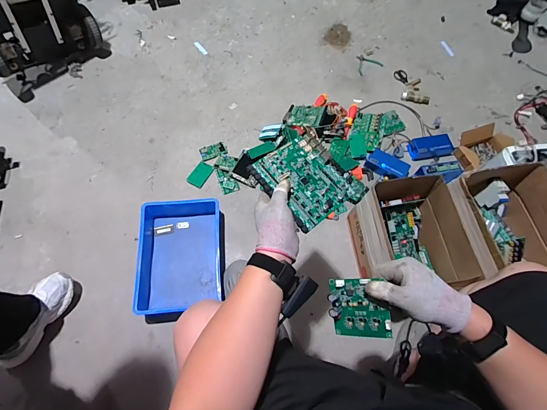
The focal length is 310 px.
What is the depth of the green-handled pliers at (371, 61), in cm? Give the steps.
Edges: (358, 65), (383, 65)
Physical span parallel to the image plane ~ 11.9 cm
Span in the image = 383 - 358 = 25 px
Distance from the camera = focal length * physical span / span in the image = 310 * 11.9 / 25 = 147.6 cm
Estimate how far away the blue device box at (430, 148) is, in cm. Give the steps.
Edges: (407, 151), (452, 144)
Physical span parallel to the image plane ~ 18.3 cm
Span in the image = sqrt((452 - 407)**2 + (151 - 144)**2) = 46 px
Distance from the camera = focal length * physical span / span in the image = 310 * 18.3 / 46 = 123.3 cm
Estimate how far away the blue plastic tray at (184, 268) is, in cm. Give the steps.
Edges: (173, 200), (173, 321)
Physical span parallel to the image plane ~ 40.1 cm
Span in the image = 321 - 200 = 121 px
Distance from the camera = focal length * physical span / span in the image = 310 * 40.1 / 121 = 102.7 cm
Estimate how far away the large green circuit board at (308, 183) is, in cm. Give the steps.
Edges: (279, 147), (343, 213)
Physical span parallel to the image plane ~ 16.5 cm
Span in the image = sqrt((343 - 279)**2 + (213 - 147)**2) = 92 px
Distance from the camera = focal length * physical span / span in the image = 310 * 16.5 / 92 = 55.6 cm
